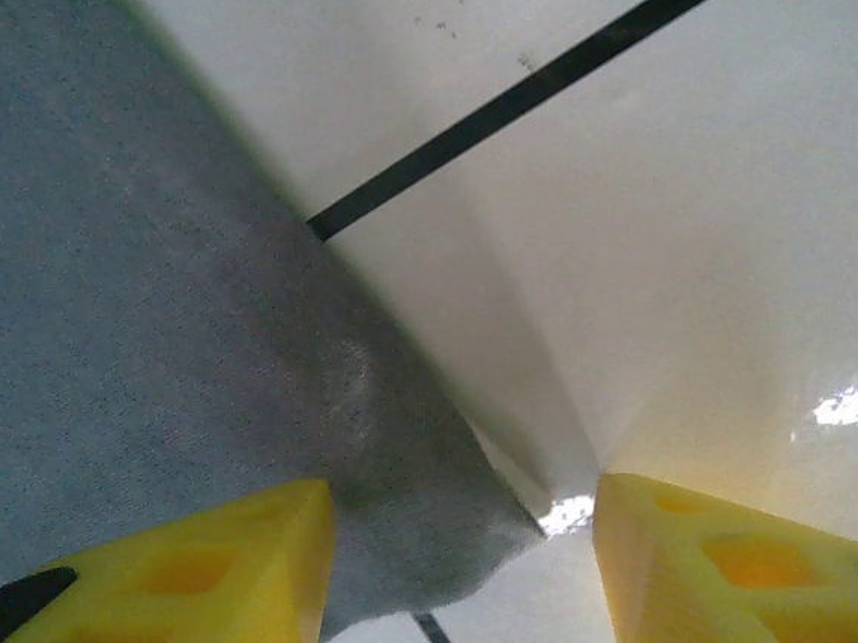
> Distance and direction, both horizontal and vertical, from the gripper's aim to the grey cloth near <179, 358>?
4.2 cm left, 2.5 cm up
